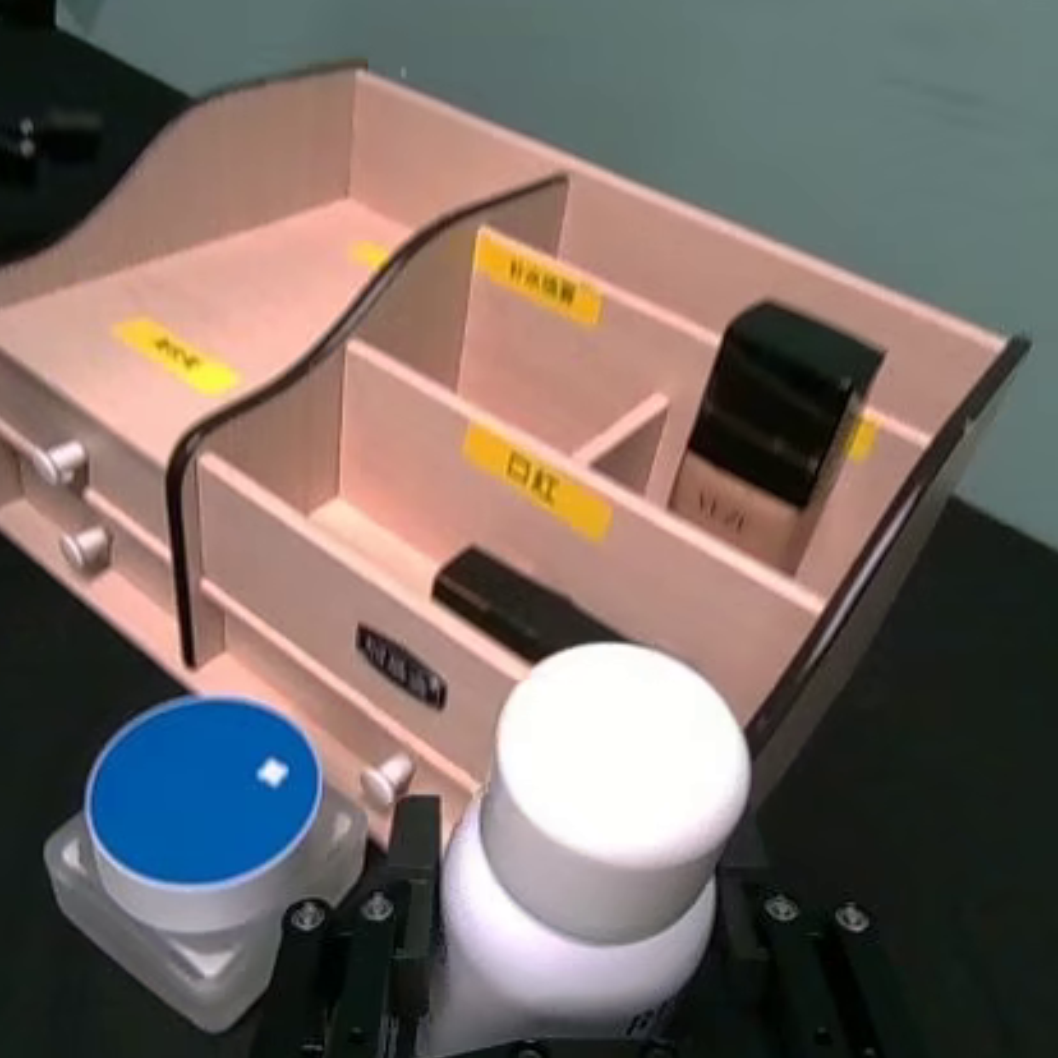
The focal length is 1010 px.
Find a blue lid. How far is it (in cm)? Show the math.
Location: (205, 790)
Edges: (88, 790), (320, 790)
Size in pixels = 320 − 88 = 232 px
Physical size ≈ 5.3 cm
Distance from the camera = focal length × physical size ÷ size in pixels = 1010 × 5.3 ÷ 232 = 23.1 cm
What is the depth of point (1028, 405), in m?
0.456
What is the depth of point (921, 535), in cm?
30.3
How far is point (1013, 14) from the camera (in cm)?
39.4
